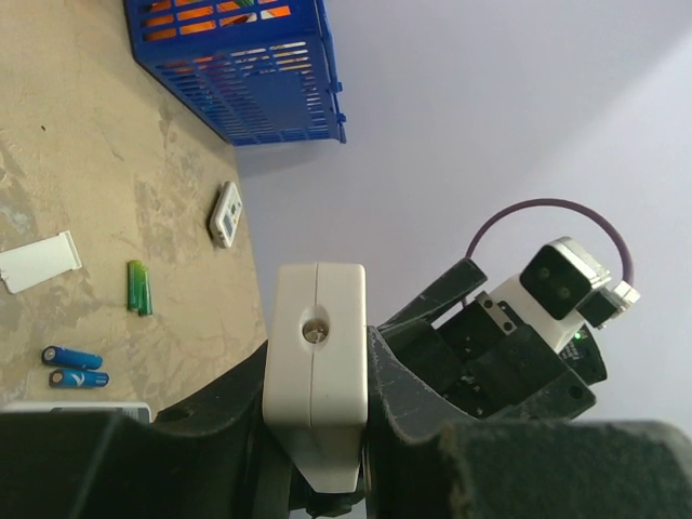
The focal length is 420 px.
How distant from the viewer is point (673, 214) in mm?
769

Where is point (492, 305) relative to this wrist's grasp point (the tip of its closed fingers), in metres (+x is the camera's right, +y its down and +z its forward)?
(0.106, 0.005, 0.146)

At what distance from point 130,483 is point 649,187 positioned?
3.099 feet

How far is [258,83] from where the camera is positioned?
0.52m

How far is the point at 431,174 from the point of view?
0.80 metres

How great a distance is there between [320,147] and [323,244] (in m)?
0.19

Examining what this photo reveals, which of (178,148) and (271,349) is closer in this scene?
(271,349)

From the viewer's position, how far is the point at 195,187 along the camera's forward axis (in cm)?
54.9

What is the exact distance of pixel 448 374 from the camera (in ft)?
0.93

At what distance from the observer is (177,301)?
0.44 metres

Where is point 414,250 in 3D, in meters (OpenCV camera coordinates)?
(0.117, -0.024, 0.801)

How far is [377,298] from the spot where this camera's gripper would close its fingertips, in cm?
65.8

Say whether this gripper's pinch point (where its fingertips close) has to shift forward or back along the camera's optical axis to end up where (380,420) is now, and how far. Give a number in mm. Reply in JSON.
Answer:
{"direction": "back", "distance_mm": 76}

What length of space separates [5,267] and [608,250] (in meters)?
0.86

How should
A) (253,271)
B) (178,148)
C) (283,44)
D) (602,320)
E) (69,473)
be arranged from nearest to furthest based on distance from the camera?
(69,473) → (602,320) → (283,44) → (178,148) → (253,271)

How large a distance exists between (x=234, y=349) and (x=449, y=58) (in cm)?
66.3

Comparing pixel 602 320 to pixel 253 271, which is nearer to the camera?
pixel 602 320

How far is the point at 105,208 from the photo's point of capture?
0.34 meters

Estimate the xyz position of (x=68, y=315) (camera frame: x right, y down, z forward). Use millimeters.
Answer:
(-189, 35, 277)

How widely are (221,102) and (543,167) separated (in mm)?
582

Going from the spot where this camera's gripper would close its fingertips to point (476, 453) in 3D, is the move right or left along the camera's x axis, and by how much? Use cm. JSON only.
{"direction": "right", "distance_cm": 1.7}

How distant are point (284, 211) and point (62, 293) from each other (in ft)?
1.83

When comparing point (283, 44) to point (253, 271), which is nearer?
point (283, 44)

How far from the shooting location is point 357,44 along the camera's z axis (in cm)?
82.2

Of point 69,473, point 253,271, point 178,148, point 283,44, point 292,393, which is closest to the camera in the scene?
point 69,473

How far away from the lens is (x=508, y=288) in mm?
300

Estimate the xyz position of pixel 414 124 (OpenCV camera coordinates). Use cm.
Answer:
(11.9, -26.6, 80.9)
